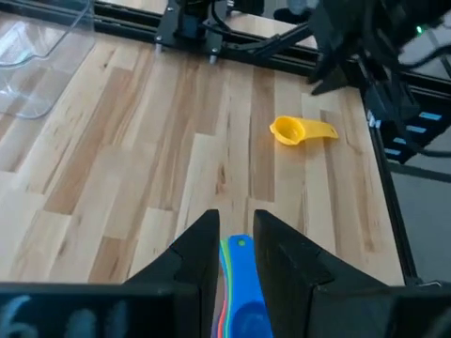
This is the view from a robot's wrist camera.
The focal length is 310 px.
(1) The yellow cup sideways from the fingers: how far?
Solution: The lateral offset of the yellow cup from the gripper fingertips is 13 centimetres to the right.
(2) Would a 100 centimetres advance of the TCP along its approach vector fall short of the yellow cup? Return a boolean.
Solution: false
